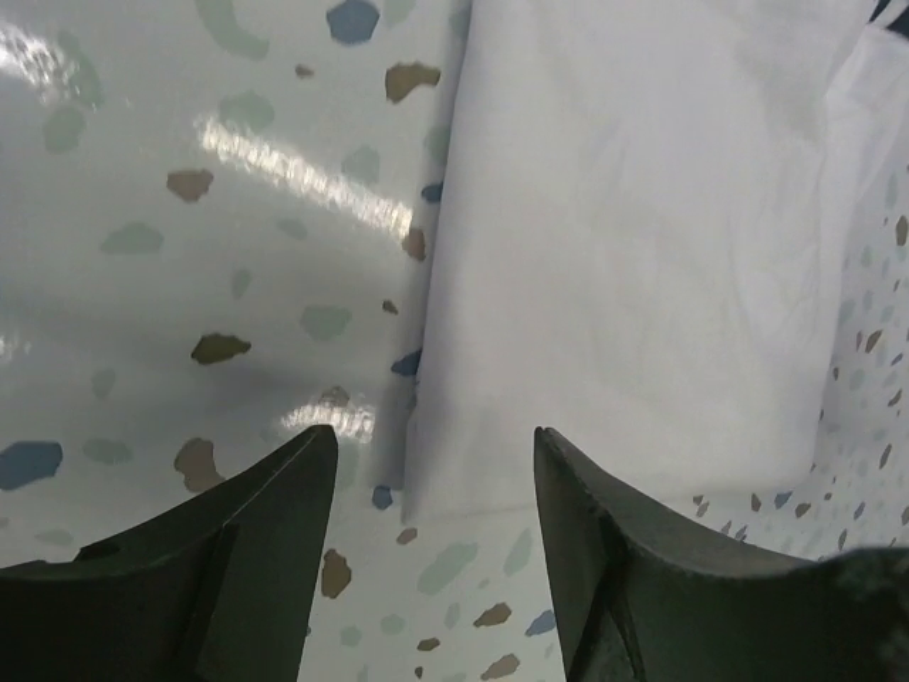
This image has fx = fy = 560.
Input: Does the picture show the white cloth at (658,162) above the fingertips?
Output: Yes.
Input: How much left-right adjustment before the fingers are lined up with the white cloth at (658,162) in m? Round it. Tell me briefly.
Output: Best guess: 0.09 metres right.
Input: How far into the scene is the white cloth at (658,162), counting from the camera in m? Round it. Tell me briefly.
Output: Somewhere near 0.22 metres.
